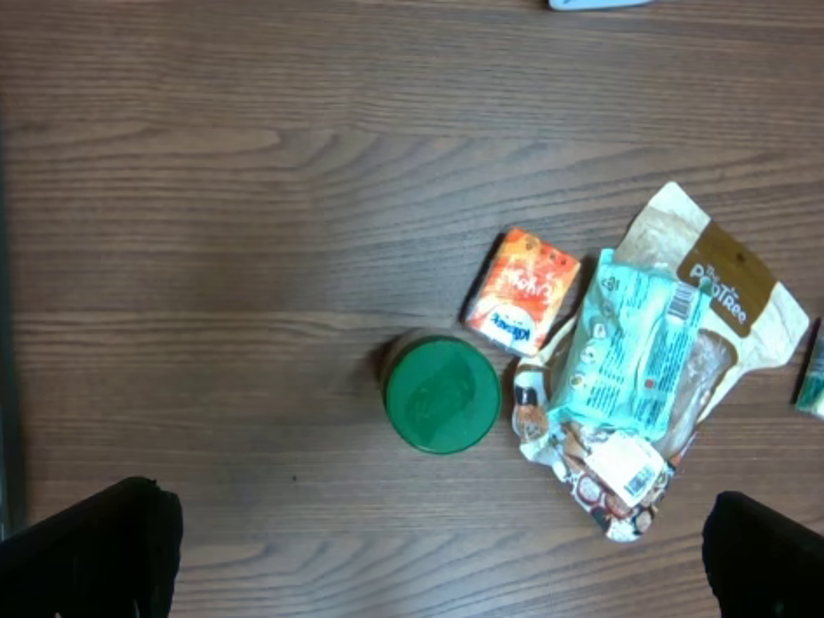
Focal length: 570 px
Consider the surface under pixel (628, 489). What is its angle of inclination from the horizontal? 10°
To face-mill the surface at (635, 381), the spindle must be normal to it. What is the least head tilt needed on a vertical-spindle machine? 11°
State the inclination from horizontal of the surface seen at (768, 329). 17°
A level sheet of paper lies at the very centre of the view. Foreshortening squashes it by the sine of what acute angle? 85°
